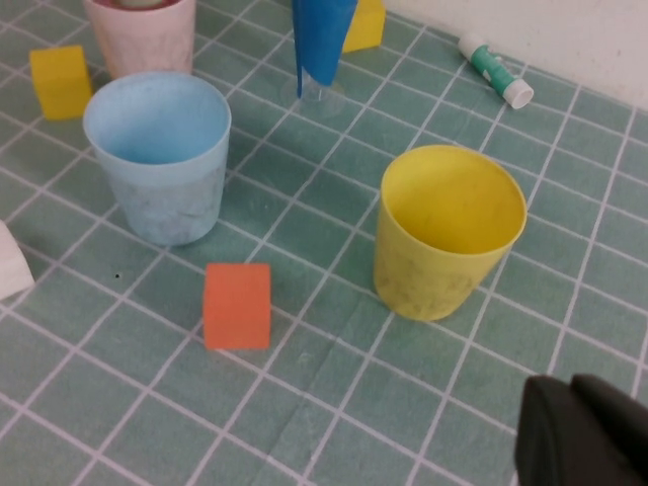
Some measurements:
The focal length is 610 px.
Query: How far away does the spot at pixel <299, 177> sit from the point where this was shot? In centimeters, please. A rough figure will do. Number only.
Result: 45
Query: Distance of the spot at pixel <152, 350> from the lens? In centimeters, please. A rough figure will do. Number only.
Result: 35
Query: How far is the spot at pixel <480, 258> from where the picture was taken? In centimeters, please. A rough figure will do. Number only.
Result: 31
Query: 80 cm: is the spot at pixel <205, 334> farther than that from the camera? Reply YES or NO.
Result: NO.
